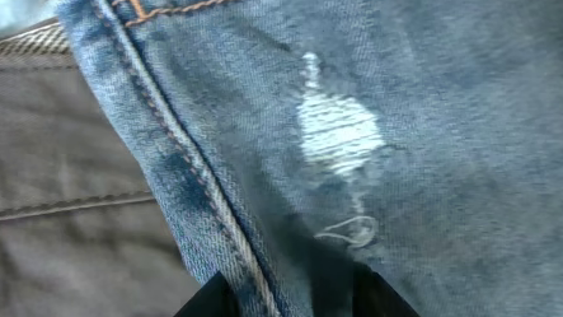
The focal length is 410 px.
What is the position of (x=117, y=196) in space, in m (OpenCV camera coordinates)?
(-0.035, 0.008, 0.091)

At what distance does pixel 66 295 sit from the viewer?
8.9cm

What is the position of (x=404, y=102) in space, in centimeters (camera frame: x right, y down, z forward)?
(2.6, -1.2, 8.5)

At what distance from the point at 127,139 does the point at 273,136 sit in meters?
0.03

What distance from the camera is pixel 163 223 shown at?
0.09 metres

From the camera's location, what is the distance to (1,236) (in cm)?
8.8

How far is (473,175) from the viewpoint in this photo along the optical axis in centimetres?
8.6

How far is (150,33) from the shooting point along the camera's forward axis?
8.4 centimetres

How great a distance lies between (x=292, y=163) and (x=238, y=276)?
0.03 metres

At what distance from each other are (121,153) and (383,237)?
5.9cm

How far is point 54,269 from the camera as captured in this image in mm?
89

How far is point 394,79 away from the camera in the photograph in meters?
0.08

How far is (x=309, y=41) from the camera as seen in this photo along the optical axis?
8.5 centimetres

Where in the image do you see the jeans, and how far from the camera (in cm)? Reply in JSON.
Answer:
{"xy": [469, 101], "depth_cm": 8.5}

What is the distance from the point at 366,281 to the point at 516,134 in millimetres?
45
